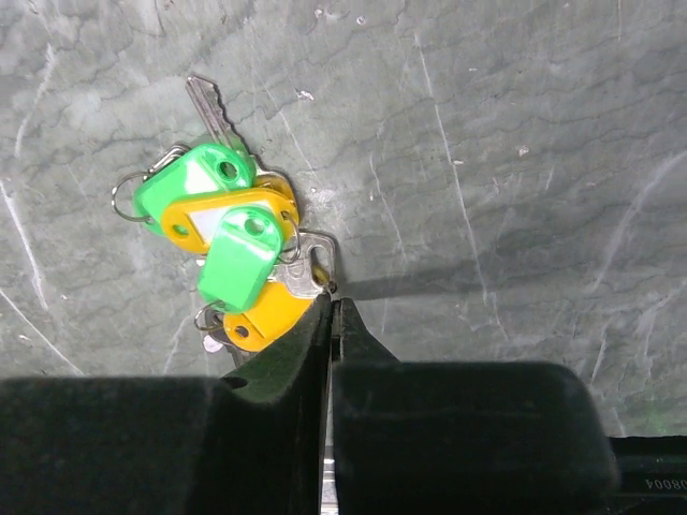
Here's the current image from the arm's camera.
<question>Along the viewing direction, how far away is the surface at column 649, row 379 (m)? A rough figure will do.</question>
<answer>Depth: 0.15 m.</answer>
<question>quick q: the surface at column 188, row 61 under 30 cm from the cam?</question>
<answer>yes</answer>
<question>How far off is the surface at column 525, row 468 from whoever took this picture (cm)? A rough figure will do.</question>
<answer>Roughly 3 cm.</answer>
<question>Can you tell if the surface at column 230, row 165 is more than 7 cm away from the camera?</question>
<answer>yes</answer>
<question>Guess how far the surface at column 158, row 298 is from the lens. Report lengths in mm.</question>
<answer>Approximately 176 mm.</answer>
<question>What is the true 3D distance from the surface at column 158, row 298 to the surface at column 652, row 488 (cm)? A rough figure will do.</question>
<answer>Around 22 cm, point to point.</answer>
